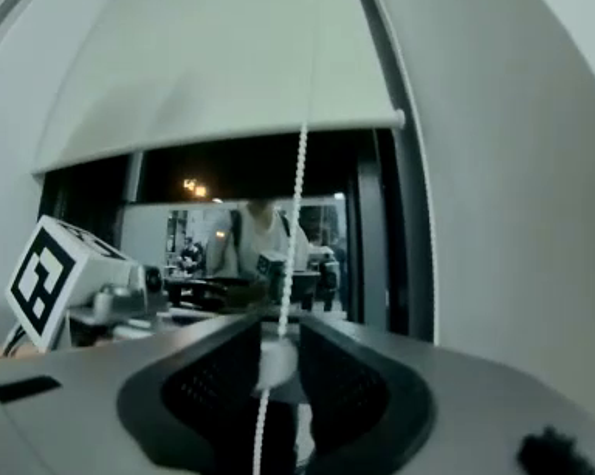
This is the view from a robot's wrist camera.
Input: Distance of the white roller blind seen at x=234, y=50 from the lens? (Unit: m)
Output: Somewhere near 0.300 metres.
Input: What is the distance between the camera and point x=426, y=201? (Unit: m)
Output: It's about 0.270 metres away.
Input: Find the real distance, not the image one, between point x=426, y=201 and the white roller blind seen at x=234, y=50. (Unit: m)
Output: approx 0.376 metres
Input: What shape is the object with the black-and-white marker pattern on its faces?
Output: A cube
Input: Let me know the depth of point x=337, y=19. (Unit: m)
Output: The depth is 0.288 metres.
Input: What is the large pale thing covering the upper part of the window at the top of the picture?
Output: A roller blind
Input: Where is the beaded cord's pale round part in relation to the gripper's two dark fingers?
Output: The pale round part is between the gripper's two dark fingers.
